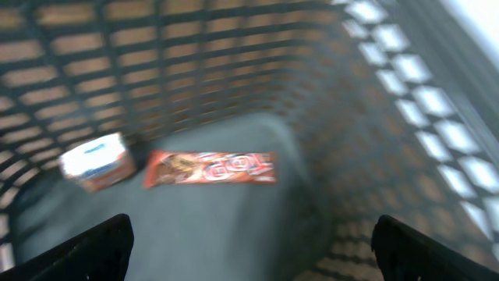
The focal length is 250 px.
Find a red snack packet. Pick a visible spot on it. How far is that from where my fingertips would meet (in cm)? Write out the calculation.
Where the fingertips would meet: at (248, 230), depth ≈ 9.5 cm
Red snack packet: at (174, 167), depth ≈ 32.8 cm
Ahead = object depth − fingertip depth = 32.8 − 9.5 = 23.3 cm
Right of the fingertips ≈ -9.8 cm
Down from the fingertips ≈ 0.1 cm
Total distance = √(ahead² + right² + down²) = √(23.3² + (-9.8)² + 0.1²) = 25.3 cm
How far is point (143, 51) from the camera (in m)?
0.203
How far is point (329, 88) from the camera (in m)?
0.316
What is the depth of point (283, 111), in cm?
39.1
